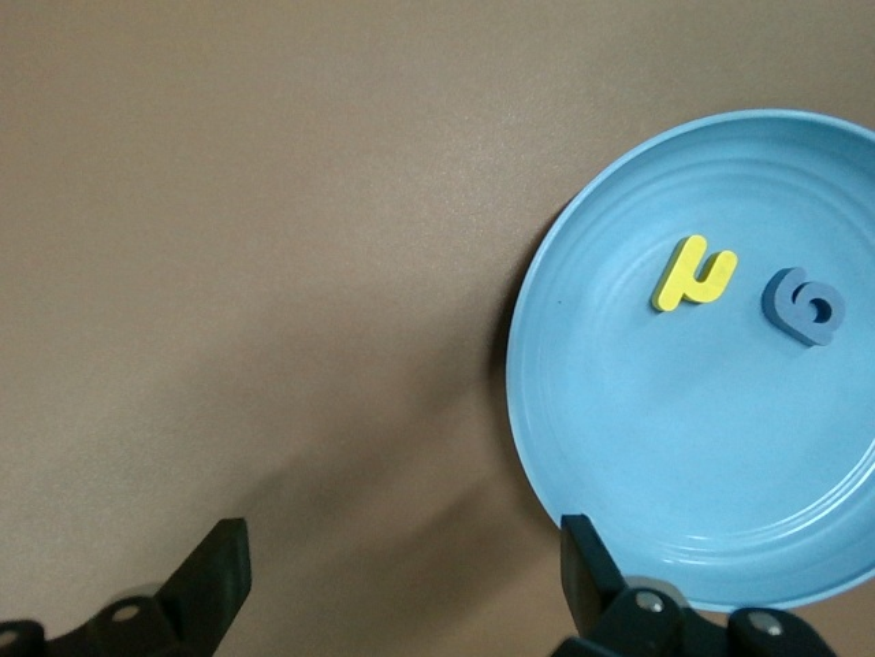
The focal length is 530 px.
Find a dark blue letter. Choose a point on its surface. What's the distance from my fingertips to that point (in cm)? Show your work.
Where the fingertips would meet: pixel (405, 523), depth ≈ 16.4 cm
Dark blue letter: pixel (805, 305), depth ≈ 21.7 cm
Ahead = object depth - fingertip depth = 21.7 - 16.4 = 5.3 cm
Right of the fingertips ≈ 16.2 cm
Down from the fingertips ≈ -7.0 cm
Distance = √(ahead² + right² + down²) = √(5.3² + 16.2² + (-7.0)²) = 18.4 cm
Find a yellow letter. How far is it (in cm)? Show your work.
Position in the image: (689, 268)
Opposite edges: (667, 267), (721, 294)
Size in the image = √((721 - 667)² + (294 - 267)²) = 60 px
Real size ≈ 2.5 cm
Depth = focal length × real size / size in the image = 530 × 2.5 / 60 = 22.1 cm
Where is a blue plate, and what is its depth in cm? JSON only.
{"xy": [656, 438], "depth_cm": 22.4}
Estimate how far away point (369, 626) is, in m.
0.232
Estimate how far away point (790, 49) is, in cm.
21.8
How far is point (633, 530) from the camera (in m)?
0.221
